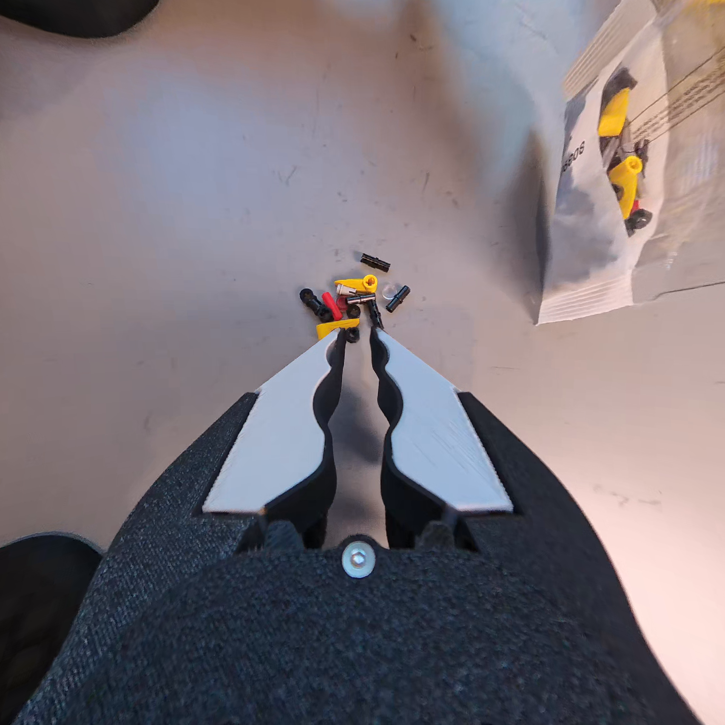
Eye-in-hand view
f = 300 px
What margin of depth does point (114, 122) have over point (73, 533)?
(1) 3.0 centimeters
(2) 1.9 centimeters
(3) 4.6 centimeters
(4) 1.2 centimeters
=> (1) 3.0 centimeters
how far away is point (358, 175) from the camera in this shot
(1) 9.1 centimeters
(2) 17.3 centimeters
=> (2) 17.3 centimeters
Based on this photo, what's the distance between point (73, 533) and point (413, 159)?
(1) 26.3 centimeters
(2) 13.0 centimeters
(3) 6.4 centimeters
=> (1) 26.3 centimeters
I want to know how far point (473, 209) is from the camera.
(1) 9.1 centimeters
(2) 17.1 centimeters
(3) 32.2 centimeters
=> (2) 17.1 centimeters
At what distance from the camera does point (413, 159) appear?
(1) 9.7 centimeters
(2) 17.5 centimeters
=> (2) 17.5 centimeters
